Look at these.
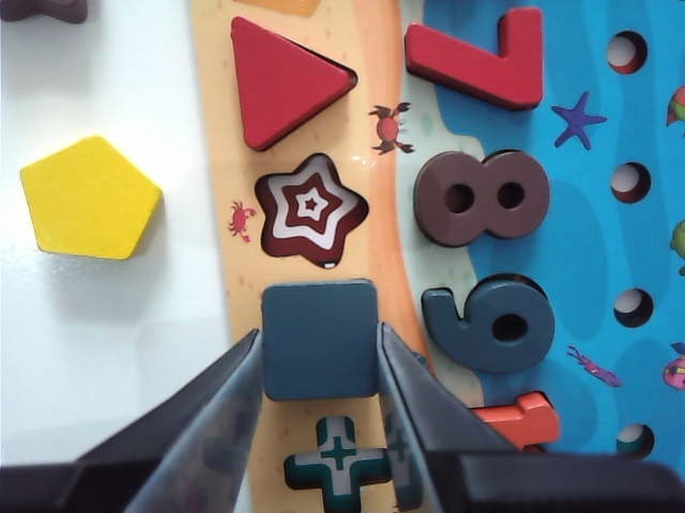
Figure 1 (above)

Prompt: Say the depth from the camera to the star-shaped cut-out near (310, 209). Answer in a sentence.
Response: The star-shaped cut-out near (310, 209) lies at roughly 15.2 cm from the camera.

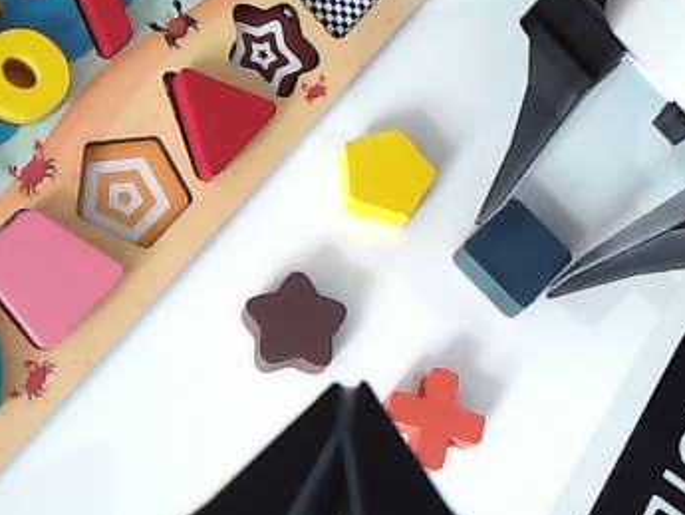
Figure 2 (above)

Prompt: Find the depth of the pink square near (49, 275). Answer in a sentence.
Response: Looking through the camera, the pink square near (49, 275) is about 27.0 cm away.

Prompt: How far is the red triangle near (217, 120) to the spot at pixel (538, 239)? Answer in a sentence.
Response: distance from the red triangle near (217, 120) to the spot at pixel (538, 239) is roughly 12.2 cm

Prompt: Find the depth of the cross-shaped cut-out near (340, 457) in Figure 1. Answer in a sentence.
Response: The camera sees the cross-shaped cut-out near (340, 457) in Figure 1 at a depth of 15.8 cm.

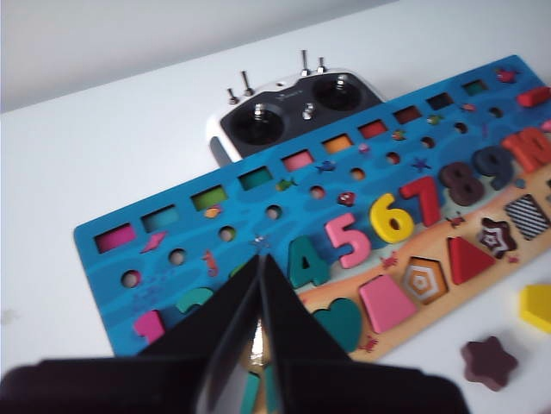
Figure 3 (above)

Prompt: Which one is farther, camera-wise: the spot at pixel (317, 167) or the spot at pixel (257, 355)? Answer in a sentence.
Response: For the spot at pixel (317, 167) versus the spot at pixel (257, 355), the deeper object is the spot at pixel (317, 167).

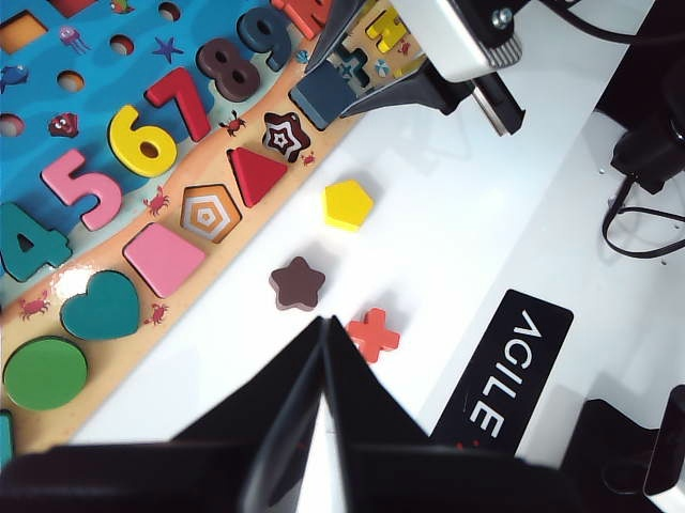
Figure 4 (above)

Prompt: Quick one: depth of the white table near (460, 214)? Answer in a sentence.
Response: The photo places the white table near (460, 214) at a depth of 36.2 cm.

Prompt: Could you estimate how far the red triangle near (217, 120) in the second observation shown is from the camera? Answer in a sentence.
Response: The camera is separated from the red triangle near (217, 120) in the second observation shown by 30.0 cm.

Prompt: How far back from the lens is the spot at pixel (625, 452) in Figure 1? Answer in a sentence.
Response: The spot at pixel (625, 452) in Figure 1 is at a depth of 16.0 cm.

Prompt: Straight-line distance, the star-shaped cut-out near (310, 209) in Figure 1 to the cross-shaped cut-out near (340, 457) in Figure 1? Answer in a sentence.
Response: In the real scene, the star-shaped cut-out near (310, 209) in Figure 1 and the cross-shaped cut-out near (340, 457) in Figure 1 are separated by 8.1 cm, point to point.

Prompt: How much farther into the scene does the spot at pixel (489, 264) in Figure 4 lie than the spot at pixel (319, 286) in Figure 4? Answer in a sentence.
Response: The spot at pixel (489, 264) in Figure 4 is farther from the camera than the spot at pixel (319, 286) in Figure 4 by 6.0 cm.

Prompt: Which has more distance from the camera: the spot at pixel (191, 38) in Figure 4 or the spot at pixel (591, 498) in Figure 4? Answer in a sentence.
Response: Of the spot at pixel (591, 498) in Figure 4 and the spot at pixel (191, 38) in Figure 4, the one farther from the camera is the spot at pixel (591, 498) in Figure 4.

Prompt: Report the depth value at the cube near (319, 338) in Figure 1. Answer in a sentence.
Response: The distance between the lens and the cube near (319, 338) in Figure 1 is 13.2 cm.

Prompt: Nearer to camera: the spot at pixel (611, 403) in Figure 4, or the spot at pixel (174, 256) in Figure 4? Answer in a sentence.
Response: Out of the spot at pixel (611, 403) in Figure 4 and the spot at pixel (174, 256) in Figure 4, closest to the camera is the spot at pixel (174, 256) in Figure 4.

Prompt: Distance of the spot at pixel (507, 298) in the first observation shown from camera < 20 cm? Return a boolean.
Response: True

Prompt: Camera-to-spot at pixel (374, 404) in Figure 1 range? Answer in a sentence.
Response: The distance from the camera to the spot at pixel (374, 404) in Figure 1 comes out to 15.6 cm.

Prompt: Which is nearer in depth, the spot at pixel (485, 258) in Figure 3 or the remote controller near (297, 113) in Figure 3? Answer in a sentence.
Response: Between the spot at pixel (485, 258) in Figure 3 and the remote controller near (297, 113) in Figure 3, the one closer to the camera is the spot at pixel (485, 258) in Figure 3.

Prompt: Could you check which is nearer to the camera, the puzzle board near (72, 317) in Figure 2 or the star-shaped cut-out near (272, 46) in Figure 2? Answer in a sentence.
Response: Comparing the puzzle board near (72, 317) in Figure 2 and the star-shaped cut-out near (272, 46) in Figure 2, the smaller distance from the camera belongs to the puzzle board.

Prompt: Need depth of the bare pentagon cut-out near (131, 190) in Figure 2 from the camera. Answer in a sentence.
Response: The bare pentagon cut-out near (131, 190) in Figure 2 appears at a camera distance of 29.5 cm.

